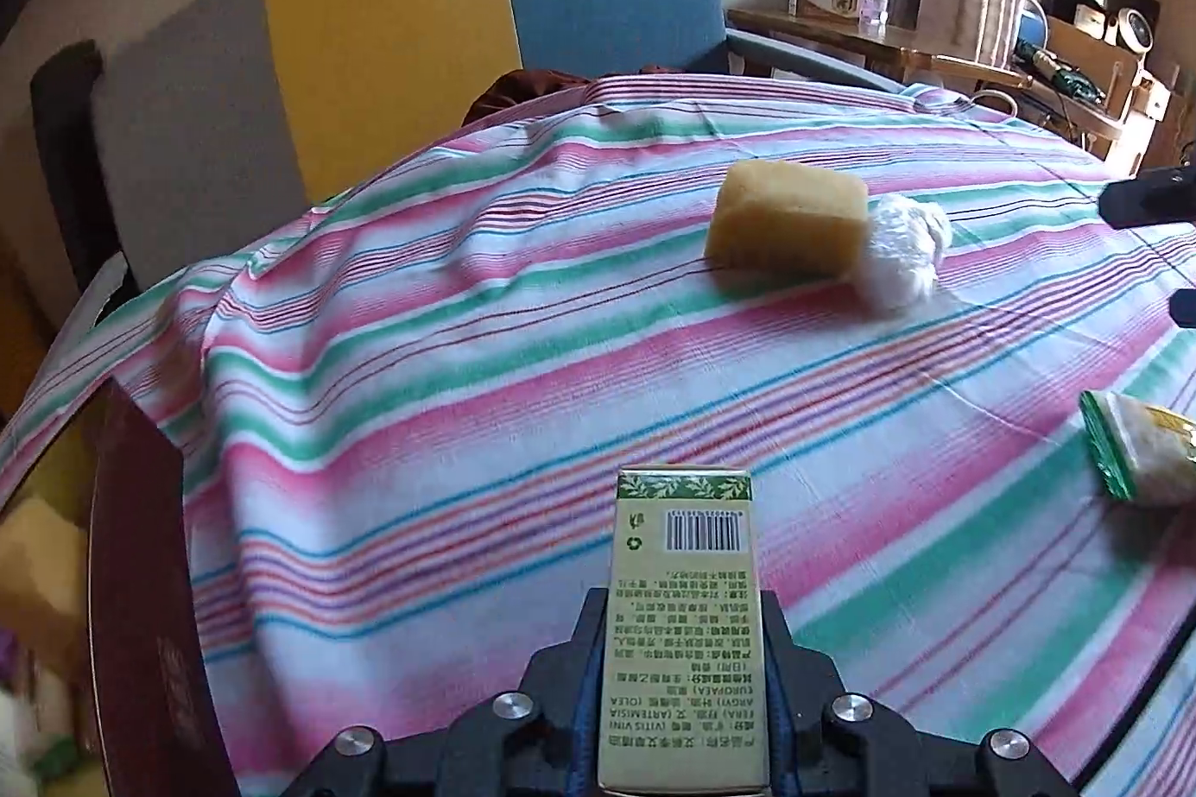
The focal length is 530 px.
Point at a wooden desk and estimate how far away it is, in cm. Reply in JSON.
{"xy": [855, 36], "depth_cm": 66.2}
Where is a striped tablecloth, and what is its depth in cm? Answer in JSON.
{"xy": [509, 415], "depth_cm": 16.7}
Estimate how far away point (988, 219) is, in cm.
27.6
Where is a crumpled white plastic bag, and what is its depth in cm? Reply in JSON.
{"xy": [906, 249], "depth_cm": 18.7}
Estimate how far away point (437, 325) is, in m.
0.195
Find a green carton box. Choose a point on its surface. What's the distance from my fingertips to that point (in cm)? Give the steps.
Where the fingertips would meet: at (676, 604), depth ≈ 13.1 cm
Green carton box: at (682, 621), depth ≈ 9.3 cm
Ahead = object depth − fingertip depth = 9.3 − 13.1 = -3.8 cm
Right of the fingertips ≈ 0.1 cm
Down from the fingertips ≈ -0.7 cm
Straight-line distance = √(ahead² + right² + down²) = √((-3.8)² + 0.1² + (-0.7)²) = 3.9 cm
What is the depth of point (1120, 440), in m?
0.141
